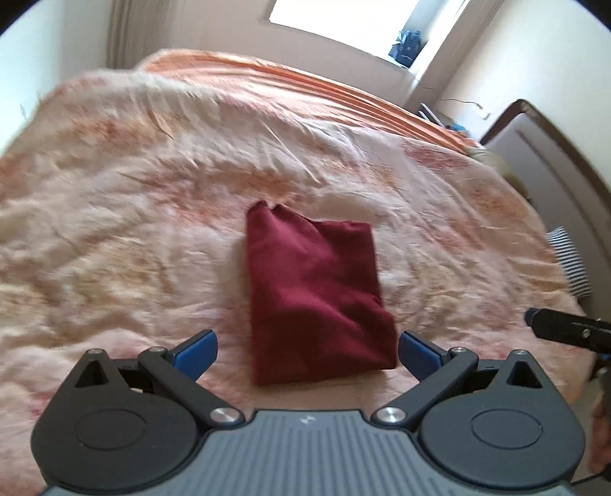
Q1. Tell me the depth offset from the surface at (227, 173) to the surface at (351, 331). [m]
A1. -0.094 meters

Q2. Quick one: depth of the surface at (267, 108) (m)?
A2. 0.612 meters

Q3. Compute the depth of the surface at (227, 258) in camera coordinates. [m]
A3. 0.424 meters

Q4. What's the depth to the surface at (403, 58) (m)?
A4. 2.375 meters

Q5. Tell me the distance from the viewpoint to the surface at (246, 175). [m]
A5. 0.517 meters

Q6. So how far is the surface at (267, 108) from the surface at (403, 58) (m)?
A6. 2.761 meters

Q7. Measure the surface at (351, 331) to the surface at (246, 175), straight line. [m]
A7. 0.342 meters

